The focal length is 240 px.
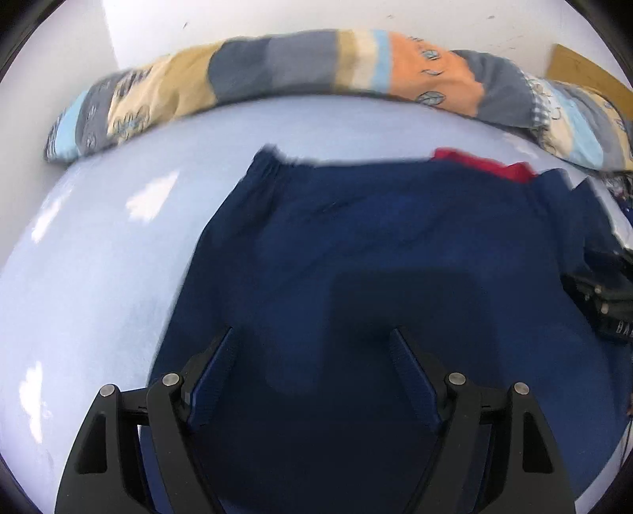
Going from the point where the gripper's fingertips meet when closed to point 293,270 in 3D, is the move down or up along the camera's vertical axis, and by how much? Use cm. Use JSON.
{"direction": "up", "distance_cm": 3.2}

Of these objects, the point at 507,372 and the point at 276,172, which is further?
the point at 276,172

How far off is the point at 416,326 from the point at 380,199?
0.086 m

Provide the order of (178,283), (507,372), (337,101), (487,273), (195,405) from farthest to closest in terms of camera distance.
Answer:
(337,101) > (178,283) > (487,273) > (507,372) > (195,405)

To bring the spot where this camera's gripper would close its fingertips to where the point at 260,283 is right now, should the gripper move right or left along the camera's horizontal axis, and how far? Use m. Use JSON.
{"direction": "left", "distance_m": 0.030}

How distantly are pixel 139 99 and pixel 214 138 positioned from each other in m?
0.259

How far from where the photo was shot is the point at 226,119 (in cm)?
32.7

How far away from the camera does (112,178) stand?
0.276m

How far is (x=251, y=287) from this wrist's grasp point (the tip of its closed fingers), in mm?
41

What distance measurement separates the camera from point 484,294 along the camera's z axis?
11.9 cm

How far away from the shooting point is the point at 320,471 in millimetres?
81

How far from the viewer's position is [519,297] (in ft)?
0.372

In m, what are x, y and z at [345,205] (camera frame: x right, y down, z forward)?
(0.020, -0.039, 0.155)

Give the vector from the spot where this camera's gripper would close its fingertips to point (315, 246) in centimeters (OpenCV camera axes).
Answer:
(0.1, -4.6, 1.2)

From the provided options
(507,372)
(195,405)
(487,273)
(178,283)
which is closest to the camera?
(195,405)

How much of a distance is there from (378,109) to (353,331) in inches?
13.76

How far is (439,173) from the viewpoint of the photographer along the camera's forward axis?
6.57 inches

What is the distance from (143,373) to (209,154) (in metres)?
0.253

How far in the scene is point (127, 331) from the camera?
0.135 metres

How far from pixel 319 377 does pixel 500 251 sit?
0.461ft

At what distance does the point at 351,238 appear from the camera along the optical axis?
14.3 centimetres

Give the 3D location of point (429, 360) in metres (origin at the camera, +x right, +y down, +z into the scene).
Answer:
(0.043, 0.036, 0.079)

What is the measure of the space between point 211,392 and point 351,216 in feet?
0.409

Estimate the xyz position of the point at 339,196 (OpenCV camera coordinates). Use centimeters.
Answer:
(1.7, -4.5, 15.8)

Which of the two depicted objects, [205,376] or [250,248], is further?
[250,248]

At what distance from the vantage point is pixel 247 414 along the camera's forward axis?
0.098 m

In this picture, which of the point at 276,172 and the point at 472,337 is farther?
the point at 276,172
